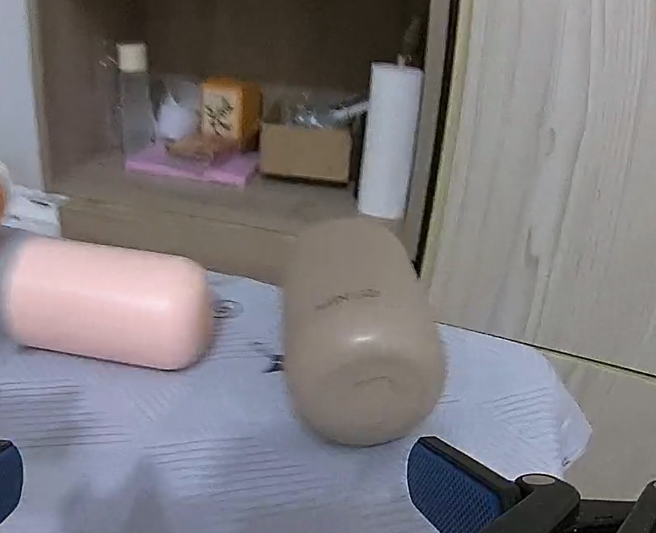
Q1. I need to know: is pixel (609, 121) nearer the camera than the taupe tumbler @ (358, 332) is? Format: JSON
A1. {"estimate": false}

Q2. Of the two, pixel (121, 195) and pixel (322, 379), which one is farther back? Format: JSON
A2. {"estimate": "pixel (121, 195)"}

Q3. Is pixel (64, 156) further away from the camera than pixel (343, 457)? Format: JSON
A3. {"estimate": true}

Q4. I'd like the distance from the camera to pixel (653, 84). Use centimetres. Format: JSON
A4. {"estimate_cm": 46.2}

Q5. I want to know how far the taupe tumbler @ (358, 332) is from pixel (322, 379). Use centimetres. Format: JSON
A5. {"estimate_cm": 2.6}

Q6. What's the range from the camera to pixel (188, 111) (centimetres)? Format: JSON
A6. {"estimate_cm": 85.4}

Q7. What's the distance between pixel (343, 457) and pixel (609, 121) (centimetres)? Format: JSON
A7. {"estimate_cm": 39.6}

